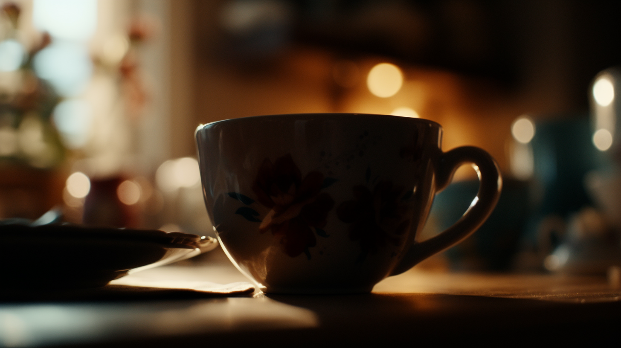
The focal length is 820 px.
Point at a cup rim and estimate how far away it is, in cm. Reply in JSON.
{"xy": [318, 114], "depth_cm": 29.7}
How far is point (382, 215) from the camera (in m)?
0.305
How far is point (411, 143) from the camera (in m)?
0.309
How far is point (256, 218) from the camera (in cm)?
30.4
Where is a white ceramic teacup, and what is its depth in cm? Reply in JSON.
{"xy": [332, 195], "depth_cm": 29.9}
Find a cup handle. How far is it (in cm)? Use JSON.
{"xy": [472, 212], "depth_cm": 32.8}
